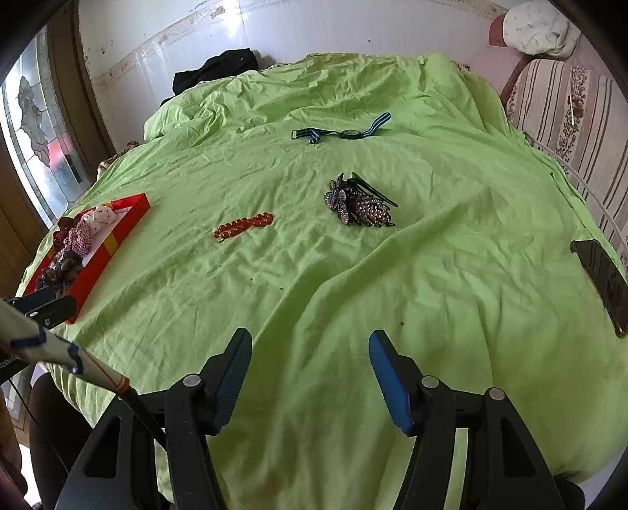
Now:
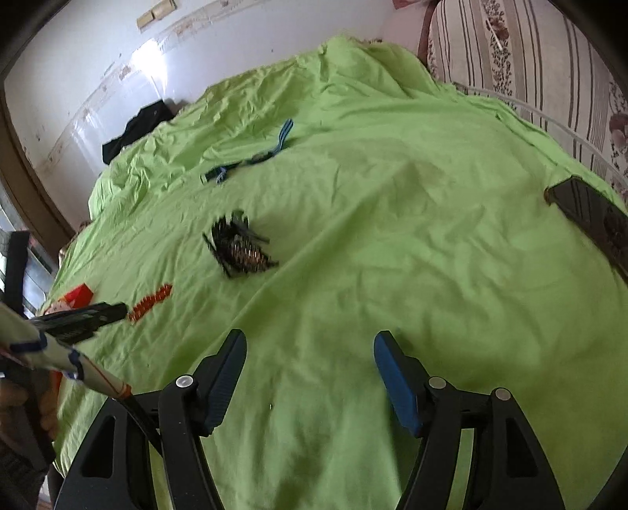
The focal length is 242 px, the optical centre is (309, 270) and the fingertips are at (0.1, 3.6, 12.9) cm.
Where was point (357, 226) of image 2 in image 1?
[453, 220]
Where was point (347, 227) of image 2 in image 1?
[449, 218]
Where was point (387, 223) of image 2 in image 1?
[471, 224]
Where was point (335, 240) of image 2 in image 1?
[440, 224]
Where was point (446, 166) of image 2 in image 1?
[510, 200]
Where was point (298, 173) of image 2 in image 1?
[394, 161]
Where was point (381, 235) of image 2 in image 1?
[468, 231]
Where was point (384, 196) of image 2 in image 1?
[471, 205]
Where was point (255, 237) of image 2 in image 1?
[380, 197]
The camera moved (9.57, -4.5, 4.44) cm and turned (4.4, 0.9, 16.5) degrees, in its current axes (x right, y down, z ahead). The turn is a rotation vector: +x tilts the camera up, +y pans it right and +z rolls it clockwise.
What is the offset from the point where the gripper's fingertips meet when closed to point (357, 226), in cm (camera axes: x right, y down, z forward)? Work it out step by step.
In image 1: (453, 220)
Lens distortion: too large to triangulate
Estimated depth: about 18.9 cm
Right of the camera: about 3.8 cm
Down from the camera: about -3.6 cm
From the fingertips = (right, down, depth) - fingertips = (3.8, -3.6, 18.9) - (0.1, 3.6, 12.9) = (3.7, -7.2, 6.0) cm
Between the fingers? no
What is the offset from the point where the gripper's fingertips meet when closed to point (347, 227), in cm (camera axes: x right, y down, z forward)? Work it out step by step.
In image 1: (449, 218)
Lens distortion: too large to triangulate
Estimated depth: about 18.8 cm
Right of the camera = (x - centre x) * depth / focal length = (347 - 309) * 18.8 / 242 = 3.0 cm
Down from the camera = (y - centre y) * depth / focal length = (227 - 270) * 18.8 / 242 = -3.3 cm
From the fingertips = (right, down, depth) - fingertips = (3.0, -3.3, 18.8) - (0.1, 3.6, 12.9) = (2.9, -6.9, 5.9) cm
Between the fingers? no
